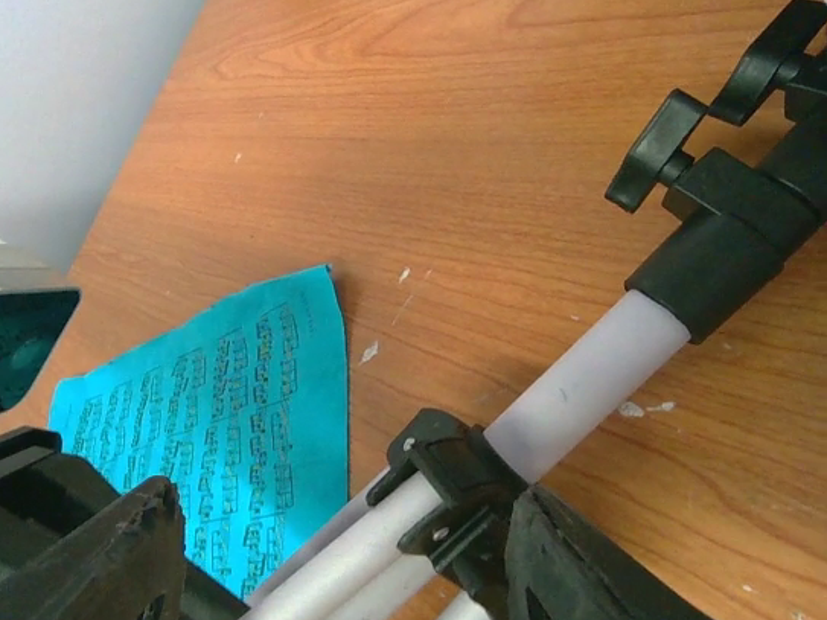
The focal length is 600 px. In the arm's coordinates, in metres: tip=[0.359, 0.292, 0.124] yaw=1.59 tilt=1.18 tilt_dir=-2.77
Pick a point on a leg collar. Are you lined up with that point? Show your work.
Leg collar: at (456, 488)
Where the gripper would land, going straight down: (612, 577)
Error right in the image ≈ -0.010 m
Error up in the image ≈ 0.013 m
Image right, in the arm's axes = (cos(yaw), sin(yaw)) = (cos(1.59), sin(1.59)) = (-0.019, 1.000)
Image up, in the arm's axes = (-sin(yaw), cos(yaw)) = (-1.000, -0.019)
Move = error right × image right + error up × image up = -0.010 × (-0.019, 1.000) + 0.013 × (-1.000, -0.019) = (-0.013, -0.010) m
Target = tip + move = (0.359, 0.292) + (-0.013, -0.010) = (0.346, 0.282) m
Length of the move = √((-0.013)² + (-0.010)²) = 0.016 m
Lined up (within 0.02 m)? 0.016 < 0.02, so yes
